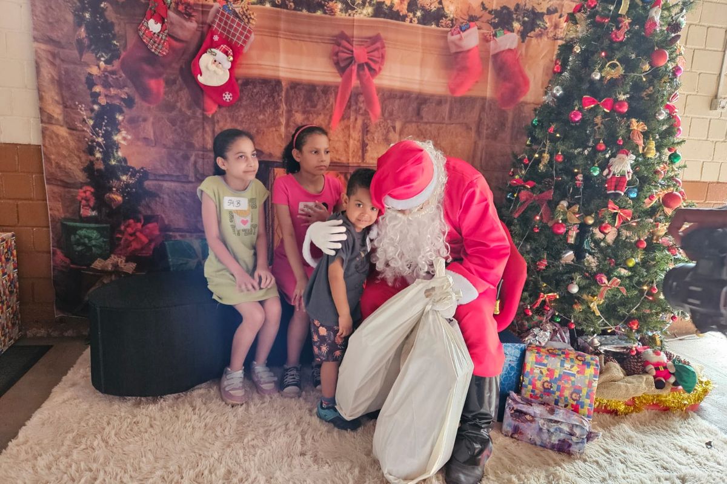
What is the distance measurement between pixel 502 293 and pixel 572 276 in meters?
0.55

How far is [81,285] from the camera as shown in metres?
2.58

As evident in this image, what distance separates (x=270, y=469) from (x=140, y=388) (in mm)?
763

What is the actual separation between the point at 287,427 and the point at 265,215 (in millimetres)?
1050

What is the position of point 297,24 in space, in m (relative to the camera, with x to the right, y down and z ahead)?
(-0.36, -1.19, 2.45)

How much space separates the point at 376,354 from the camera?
5.62ft

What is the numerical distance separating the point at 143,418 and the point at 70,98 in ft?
5.64

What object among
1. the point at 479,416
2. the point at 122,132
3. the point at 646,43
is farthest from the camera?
the point at 122,132

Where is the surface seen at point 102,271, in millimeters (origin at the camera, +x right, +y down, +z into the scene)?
(-1502, 169, 2574)

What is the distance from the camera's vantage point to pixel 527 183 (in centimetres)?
238

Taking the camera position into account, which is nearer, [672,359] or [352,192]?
[352,192]

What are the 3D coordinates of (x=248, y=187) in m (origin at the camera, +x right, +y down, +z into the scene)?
(-0.55, -0.26, 2.15)

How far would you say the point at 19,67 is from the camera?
2.38 metres

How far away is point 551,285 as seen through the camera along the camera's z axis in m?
2.32

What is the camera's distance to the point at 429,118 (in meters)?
2.71

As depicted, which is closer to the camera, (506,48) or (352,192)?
(352,192)

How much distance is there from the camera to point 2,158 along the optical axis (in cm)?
246

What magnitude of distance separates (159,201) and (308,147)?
3.33ft

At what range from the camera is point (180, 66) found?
95.4 inches

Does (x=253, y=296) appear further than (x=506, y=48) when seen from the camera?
No

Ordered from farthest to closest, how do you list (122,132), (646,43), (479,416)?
(122,132), (646,43), (479,416)

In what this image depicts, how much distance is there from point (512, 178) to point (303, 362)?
154 cm

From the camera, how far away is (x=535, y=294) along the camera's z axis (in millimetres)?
2338
